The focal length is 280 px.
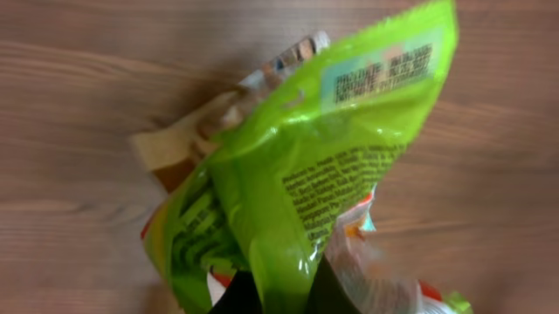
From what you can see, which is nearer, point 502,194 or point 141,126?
point 141,126

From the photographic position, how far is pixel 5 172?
0.963ft

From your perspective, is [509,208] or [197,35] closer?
[197,35]

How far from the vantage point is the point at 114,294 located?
358mm

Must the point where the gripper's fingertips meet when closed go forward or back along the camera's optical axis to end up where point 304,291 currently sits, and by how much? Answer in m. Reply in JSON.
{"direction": "back", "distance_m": 0.031}

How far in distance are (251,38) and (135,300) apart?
354mm

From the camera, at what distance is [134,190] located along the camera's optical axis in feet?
1.05

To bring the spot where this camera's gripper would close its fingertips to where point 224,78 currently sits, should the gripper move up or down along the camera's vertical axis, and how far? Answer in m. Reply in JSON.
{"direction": "up", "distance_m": 0.117}

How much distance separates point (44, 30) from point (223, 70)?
165 mm

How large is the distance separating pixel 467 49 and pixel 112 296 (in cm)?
53.2

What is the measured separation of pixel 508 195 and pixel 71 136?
22.21 inches

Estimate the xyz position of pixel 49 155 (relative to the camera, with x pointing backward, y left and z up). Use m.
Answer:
(-0.295, 0.243, 0.002)

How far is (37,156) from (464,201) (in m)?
0.53

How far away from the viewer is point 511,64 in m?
0.34

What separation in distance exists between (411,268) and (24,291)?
0.51 meters

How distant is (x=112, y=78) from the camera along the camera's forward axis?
0.926 feet

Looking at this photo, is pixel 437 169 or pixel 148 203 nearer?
pixel 148 203

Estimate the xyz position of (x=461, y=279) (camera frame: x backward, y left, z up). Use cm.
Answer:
(-44.3, -28.6, -19.3)

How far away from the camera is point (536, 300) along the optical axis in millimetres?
485

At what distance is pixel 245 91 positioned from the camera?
30.5 cm

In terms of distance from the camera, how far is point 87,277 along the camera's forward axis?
1.131ft

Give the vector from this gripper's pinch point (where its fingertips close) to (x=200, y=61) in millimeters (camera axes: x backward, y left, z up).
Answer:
(-195, 81, 133)

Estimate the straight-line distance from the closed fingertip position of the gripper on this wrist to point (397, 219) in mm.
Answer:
339

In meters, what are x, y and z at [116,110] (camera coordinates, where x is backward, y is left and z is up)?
(-0.291, 0.170, 0.049)

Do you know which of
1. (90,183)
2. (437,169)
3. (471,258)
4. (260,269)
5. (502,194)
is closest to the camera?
(260,269)

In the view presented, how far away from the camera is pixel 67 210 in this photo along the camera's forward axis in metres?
0.32

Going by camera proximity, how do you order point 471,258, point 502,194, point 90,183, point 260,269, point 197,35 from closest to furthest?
point 260,269, point 197,35, point 90,183, point 502,194, point 471,258
